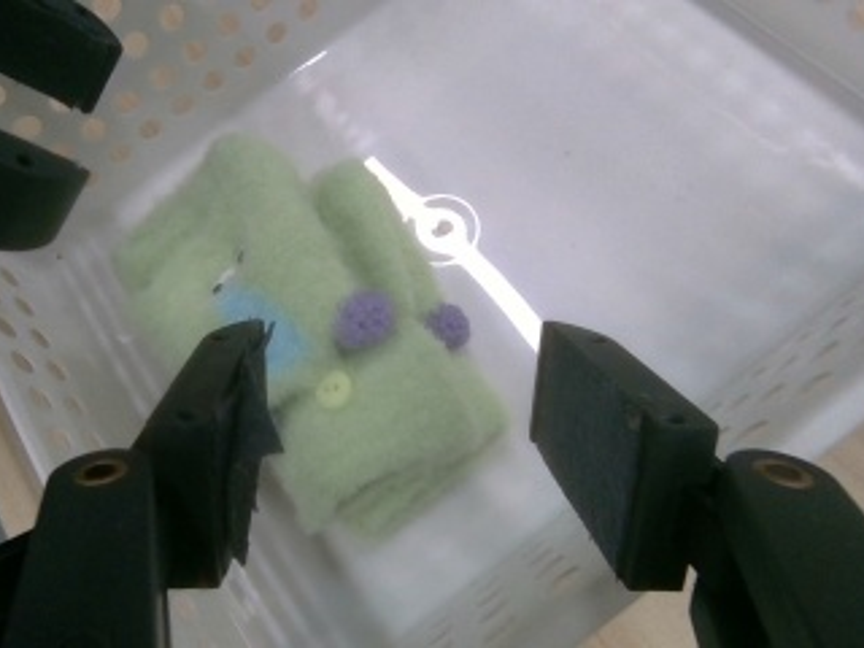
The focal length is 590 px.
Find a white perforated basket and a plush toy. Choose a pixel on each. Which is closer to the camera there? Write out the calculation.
White perforated basket: pixel (665, 144), depth ~ 20.3 cm
Plush toy: pixel (279, 249), depth ~ 16.0 cm
Depths: 16.0 < 20.3
Closer to the camera: plush toy
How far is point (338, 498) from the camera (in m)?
0.159
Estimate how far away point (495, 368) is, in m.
0.194
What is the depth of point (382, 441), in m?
0.156
